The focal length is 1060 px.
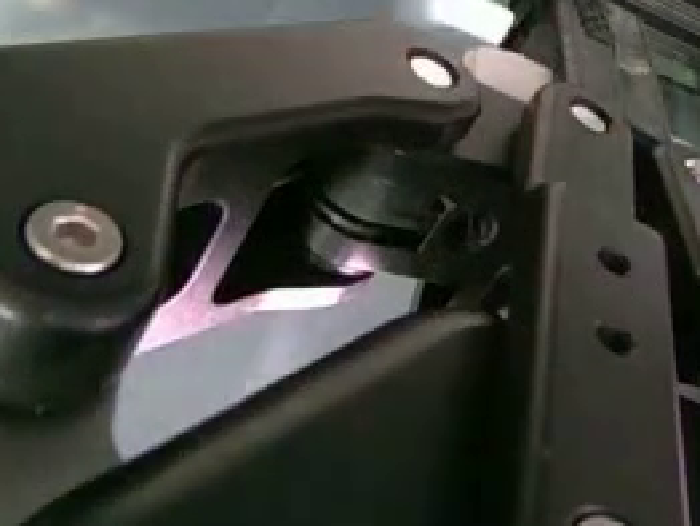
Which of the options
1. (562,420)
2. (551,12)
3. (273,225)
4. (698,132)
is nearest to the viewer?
(562,420)

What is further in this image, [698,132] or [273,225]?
[698,132]

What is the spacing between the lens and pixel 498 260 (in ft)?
0.356

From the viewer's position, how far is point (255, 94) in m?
0.099

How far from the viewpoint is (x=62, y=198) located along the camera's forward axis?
0.262 feet

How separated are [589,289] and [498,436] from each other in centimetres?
1.8

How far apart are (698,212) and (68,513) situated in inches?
3.07

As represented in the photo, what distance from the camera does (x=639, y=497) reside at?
0.071 metres

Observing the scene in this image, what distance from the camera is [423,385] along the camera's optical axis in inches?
3.29

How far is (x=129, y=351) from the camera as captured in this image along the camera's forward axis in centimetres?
8.0

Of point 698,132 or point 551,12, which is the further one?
point 698,132

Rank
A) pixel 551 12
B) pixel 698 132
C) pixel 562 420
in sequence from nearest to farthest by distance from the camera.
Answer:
1. pixel 562 420
2. pixel 551 12
3. pixel 698 132

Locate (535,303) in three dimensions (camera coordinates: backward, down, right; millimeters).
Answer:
(-86, 3, 15)

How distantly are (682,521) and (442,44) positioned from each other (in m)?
0.066

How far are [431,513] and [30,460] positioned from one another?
0.087 feet

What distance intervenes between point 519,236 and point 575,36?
54 mm

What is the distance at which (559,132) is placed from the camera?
0.114 metres

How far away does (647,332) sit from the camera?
0.087 m

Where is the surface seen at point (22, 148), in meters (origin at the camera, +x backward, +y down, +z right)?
(-0.082, -0.009, -0.024)

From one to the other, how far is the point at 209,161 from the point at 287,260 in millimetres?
25

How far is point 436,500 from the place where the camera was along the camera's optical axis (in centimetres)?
7.5

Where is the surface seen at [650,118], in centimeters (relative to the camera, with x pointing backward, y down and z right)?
(-13.2, -1.8, 3.8)

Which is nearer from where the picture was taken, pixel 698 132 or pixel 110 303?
pixel 110 303
